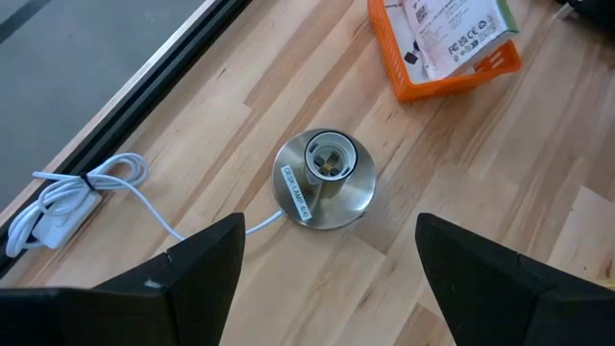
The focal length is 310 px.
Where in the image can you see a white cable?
[72,192]

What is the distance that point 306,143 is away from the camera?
297 millimetres

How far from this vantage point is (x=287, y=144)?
0.299 metres

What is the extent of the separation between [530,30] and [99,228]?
0.517 m

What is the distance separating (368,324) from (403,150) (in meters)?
0.170

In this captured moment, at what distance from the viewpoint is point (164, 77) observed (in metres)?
0.315

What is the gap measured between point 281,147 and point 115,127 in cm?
16.0

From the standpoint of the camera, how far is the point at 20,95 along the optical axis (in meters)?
1.243

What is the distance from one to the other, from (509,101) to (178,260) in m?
0.382

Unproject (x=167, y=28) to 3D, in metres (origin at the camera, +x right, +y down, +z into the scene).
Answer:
(-0.618, -0.642, 1.343)

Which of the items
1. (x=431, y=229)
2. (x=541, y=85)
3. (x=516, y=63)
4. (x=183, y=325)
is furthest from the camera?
(x=541, y=85)

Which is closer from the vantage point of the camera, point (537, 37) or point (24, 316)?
point (24, 316)

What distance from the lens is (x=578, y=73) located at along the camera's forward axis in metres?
0.352

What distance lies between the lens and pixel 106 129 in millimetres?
298

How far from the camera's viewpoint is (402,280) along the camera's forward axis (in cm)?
28.7

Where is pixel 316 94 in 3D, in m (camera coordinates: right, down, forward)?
(0.008, -0.087, 0.333)

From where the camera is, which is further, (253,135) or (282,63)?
(282,63)

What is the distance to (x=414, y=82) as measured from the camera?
31.9 centimetres
